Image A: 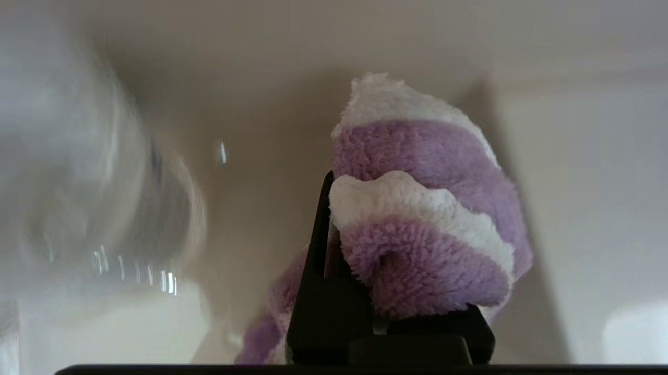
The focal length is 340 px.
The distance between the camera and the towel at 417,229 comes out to 8.2 cm.
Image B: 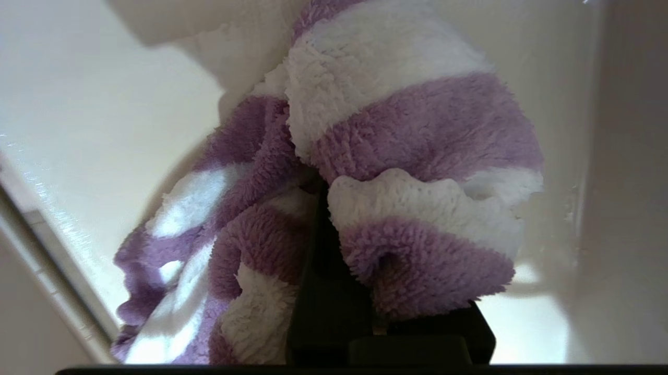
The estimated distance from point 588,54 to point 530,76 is 2.0 cm.
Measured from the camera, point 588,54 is 12.3 cm away.
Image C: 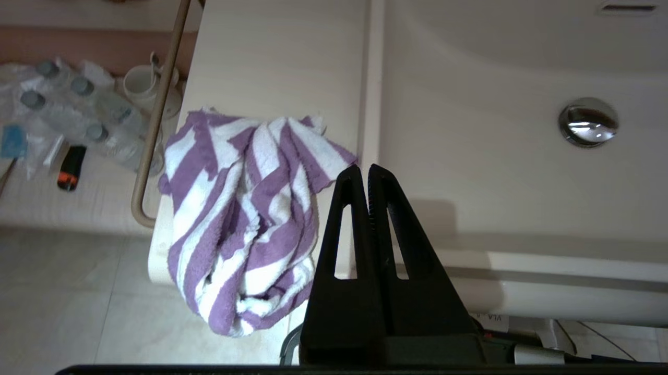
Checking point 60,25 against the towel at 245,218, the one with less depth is the towel at 245,218.
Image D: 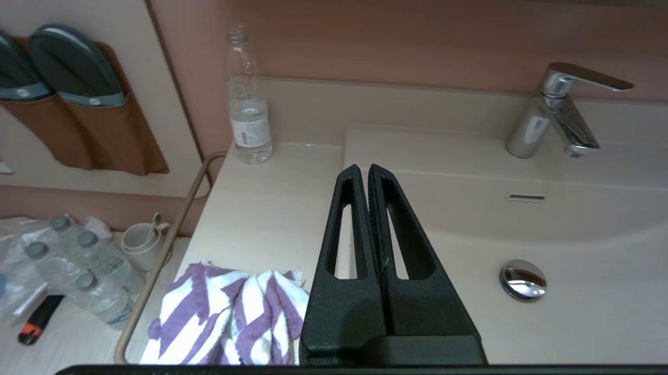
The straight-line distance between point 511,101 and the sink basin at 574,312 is 34.5 cm.
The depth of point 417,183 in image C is 41.0 cm.
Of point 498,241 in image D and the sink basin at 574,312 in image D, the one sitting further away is point 498,241 in image D.
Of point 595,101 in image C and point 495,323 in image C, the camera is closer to point 495,323 in image C.
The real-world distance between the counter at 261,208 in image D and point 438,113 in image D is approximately 34.6 cm.
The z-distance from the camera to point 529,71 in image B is 12.7 cm.
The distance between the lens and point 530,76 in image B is 12.7 cm.
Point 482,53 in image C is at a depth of 46.3 cm.
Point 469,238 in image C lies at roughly 39.5 cm from the camera.
